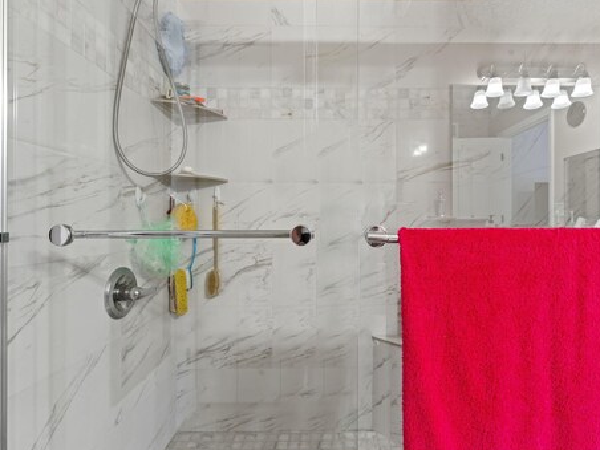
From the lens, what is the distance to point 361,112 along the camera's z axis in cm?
93

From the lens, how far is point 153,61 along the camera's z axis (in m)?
0.98

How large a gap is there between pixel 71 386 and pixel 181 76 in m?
0.76

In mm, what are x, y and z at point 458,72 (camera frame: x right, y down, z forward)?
(353, -339, 900)

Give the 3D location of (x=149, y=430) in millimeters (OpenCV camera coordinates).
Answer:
(-350, 484, 1042)

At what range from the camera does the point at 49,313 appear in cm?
102

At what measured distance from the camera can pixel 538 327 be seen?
0.76m

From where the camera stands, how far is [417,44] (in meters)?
0.91

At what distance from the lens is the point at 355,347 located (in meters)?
0.96

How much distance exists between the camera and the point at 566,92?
873mm

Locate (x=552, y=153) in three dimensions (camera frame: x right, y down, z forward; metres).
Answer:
(0.55, -0.16, 0.87)

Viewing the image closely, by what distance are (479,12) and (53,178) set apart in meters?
1.02

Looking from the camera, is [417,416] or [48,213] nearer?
[417,416]

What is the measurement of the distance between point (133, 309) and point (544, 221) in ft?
3.16

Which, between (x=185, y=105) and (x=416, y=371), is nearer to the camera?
(x=416, y=371)

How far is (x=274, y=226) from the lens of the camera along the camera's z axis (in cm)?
95

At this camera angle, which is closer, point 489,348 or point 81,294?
point 489,348

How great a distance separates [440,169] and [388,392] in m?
0.51

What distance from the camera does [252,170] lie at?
0.96m

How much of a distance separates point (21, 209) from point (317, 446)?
32.5 inches

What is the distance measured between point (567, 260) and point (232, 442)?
0.82 m
